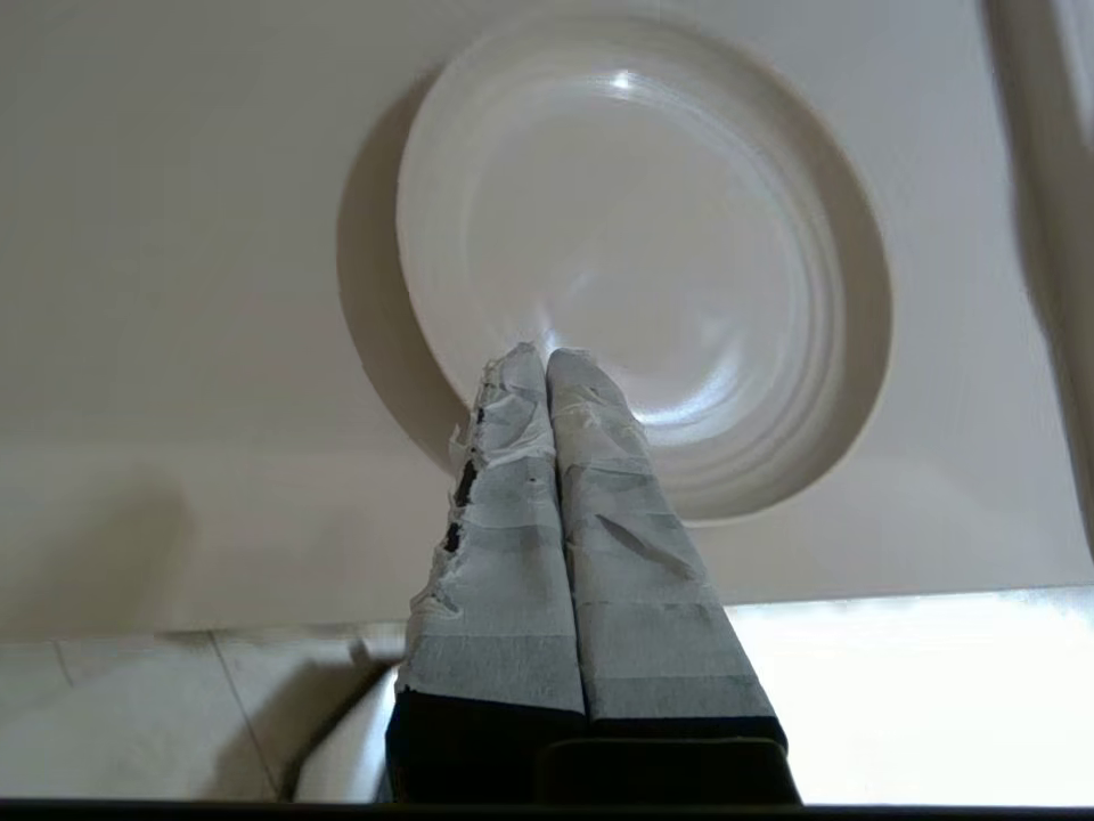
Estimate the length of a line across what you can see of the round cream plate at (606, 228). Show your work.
Actual size ≈ 20.2 cm
Opposite edges: (414, 123), (882, 380)
Size in the image = √((882 - 414)² + (380 - 123)²) = 534 px
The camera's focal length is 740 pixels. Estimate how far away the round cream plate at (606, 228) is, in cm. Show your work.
Distance from the camera = focal length × actual size / size in the image = 740 × 20.2 / 534 = 28.0 cm
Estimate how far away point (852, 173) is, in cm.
30.4
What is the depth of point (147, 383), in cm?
22.4
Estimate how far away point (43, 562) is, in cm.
20.7
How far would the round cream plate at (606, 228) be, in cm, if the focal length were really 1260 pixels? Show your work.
Distance from the camera = focal length × actual size / size in the image = 1260 × 20.2 / 534 = 47.7 cm
